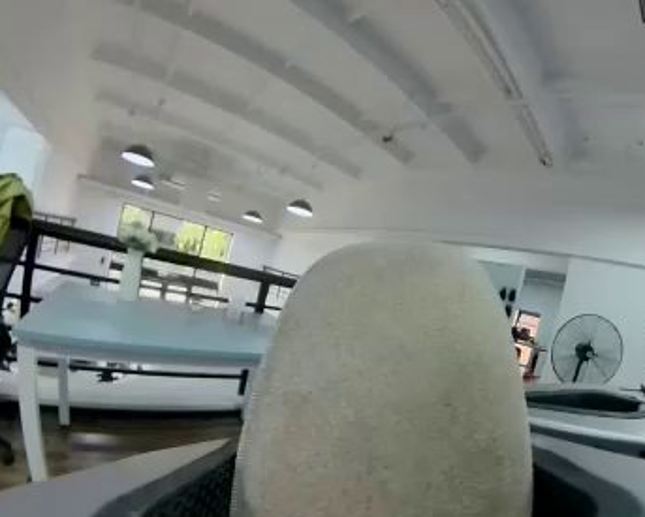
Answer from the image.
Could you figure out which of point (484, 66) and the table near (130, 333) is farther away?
Point (484, 66), by depth.

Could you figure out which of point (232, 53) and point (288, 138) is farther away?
Point (288, 138), by depth.

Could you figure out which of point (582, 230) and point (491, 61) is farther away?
Point (582, 230), by depth.

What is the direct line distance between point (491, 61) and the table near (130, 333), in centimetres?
I'd say 331 cm.

